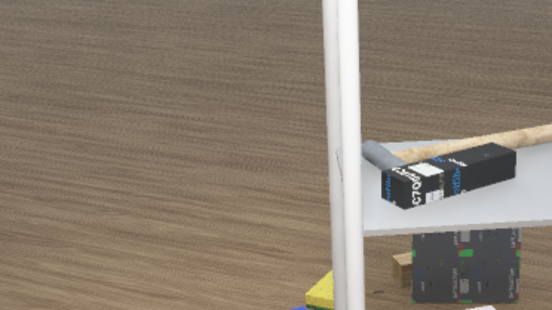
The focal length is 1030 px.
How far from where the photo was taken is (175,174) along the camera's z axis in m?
2.201

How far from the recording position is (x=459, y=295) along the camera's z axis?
5.182 feet

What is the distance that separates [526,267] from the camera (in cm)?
168.8

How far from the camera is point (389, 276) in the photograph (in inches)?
66.43

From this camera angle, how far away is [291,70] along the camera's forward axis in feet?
9.694
